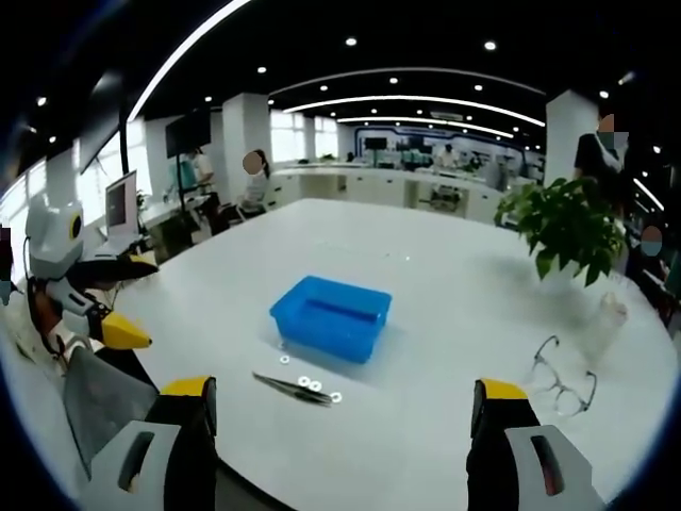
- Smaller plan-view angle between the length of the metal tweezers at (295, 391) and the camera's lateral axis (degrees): 19°
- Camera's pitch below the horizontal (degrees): 26°
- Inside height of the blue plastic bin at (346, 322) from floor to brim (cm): 5.0 centimeters
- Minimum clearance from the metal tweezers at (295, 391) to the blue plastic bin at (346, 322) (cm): 6.1 centimeters
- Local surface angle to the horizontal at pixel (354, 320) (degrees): 4°
